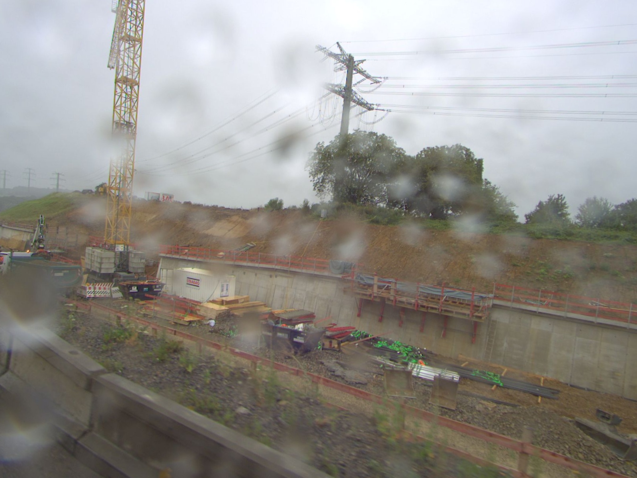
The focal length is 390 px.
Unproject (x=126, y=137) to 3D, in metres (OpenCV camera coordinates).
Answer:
(-18.33, -9.33, 37.06)

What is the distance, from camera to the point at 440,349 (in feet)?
98.5

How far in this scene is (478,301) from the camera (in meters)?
29.0

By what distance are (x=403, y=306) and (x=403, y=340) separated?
8.60ft

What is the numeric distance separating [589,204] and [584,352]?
1924 inches

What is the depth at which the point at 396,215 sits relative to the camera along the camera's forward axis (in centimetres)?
4810

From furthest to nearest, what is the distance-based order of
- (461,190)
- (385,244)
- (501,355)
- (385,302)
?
1. (461,190)
2. (385,244)
3. (385,302)
4. (501,355)

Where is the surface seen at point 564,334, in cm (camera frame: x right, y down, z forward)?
(1613, 606, 2632)

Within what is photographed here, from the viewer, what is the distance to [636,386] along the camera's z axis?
2396 centimetres

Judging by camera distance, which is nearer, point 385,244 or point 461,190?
point 385,244

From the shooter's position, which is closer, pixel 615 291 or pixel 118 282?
pixel 615 291

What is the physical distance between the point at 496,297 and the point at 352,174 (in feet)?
134

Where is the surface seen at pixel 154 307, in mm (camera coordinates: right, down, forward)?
(-13419, 5367, 31399)

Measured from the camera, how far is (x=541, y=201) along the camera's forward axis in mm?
71592

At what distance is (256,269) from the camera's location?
41602mm

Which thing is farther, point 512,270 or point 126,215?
point 126,215

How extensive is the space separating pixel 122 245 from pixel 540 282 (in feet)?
122

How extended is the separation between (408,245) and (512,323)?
14.4 meters

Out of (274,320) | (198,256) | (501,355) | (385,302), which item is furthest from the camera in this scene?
(198,256)

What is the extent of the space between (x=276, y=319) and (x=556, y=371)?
18.5 meters

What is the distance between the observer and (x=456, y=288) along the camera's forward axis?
27609 millimetres

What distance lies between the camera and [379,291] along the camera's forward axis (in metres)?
32.7

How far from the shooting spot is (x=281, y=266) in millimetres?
39161
